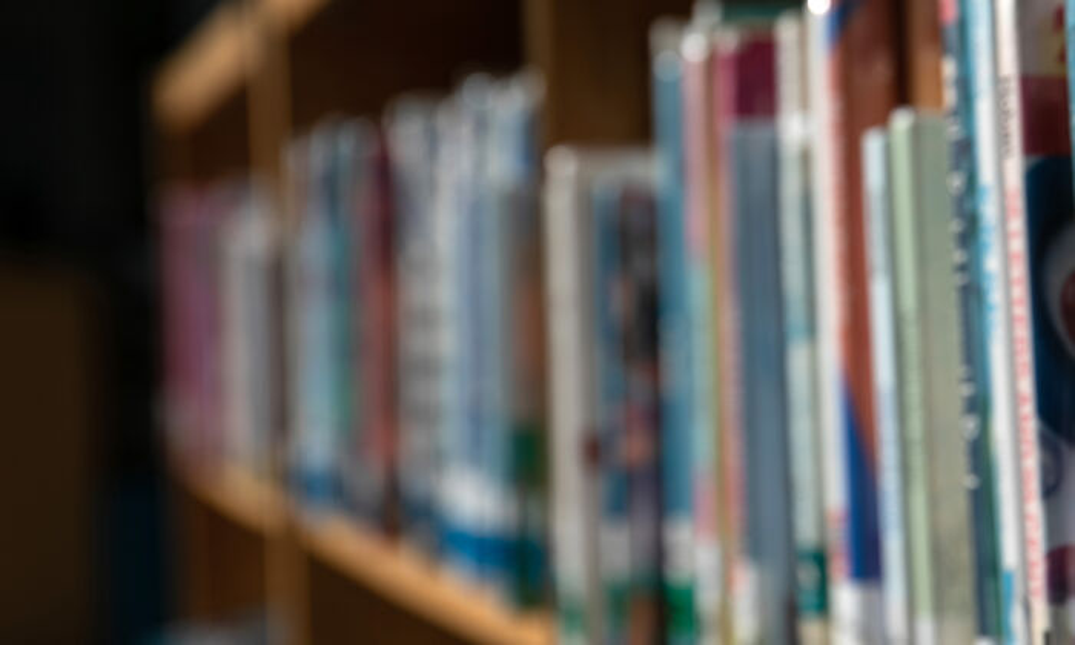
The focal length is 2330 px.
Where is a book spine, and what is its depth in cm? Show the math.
Location: (416, 317)
Endpoints: (413, 105), (426, 550)
Apparent size = √((426 - 413)² + (550 - 105)²) = 445 px
True size ≈ 28.0 cm
Depth = focal length · true size / apparent size = 2330 · 28.0 / 445 = 146.6 cm
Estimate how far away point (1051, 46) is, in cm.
92.2
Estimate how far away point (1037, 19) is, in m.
0.920
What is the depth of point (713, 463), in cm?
110.2
